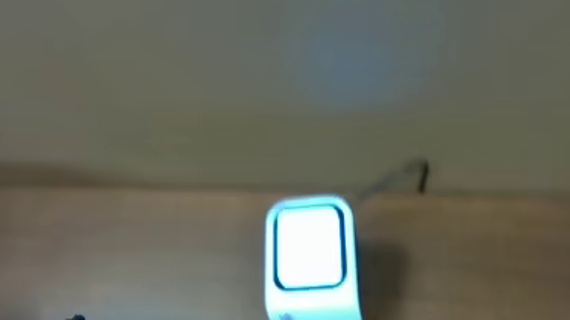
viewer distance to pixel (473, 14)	39.6 cm
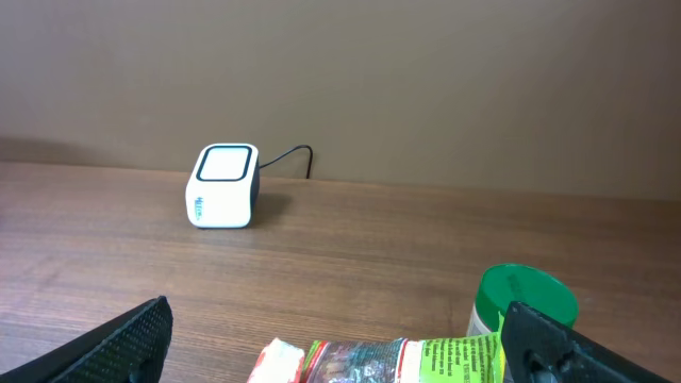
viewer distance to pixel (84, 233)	47.4 cm
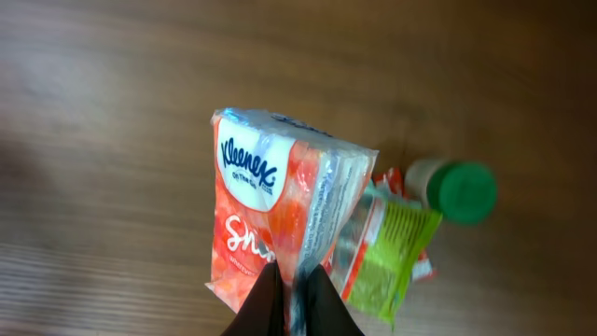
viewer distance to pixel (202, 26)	35.0 cm
